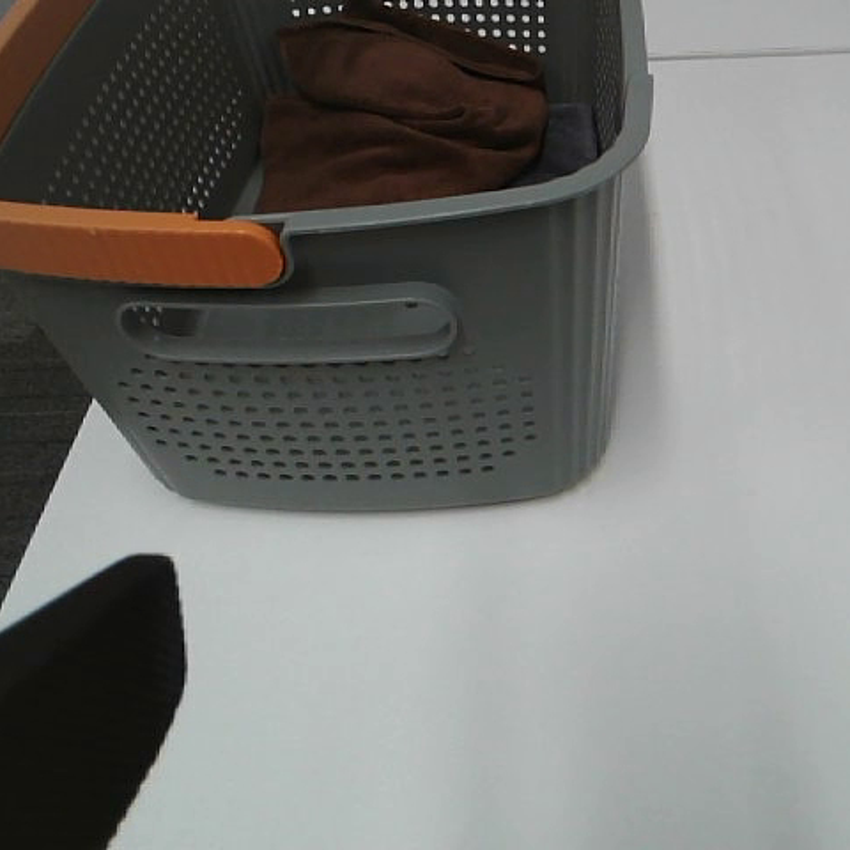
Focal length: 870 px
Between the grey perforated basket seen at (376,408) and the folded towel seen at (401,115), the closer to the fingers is the grey perforated basket.
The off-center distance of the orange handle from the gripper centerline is 113 mm left.
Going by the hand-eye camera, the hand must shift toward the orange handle up.
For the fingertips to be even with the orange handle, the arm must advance 151 mm.
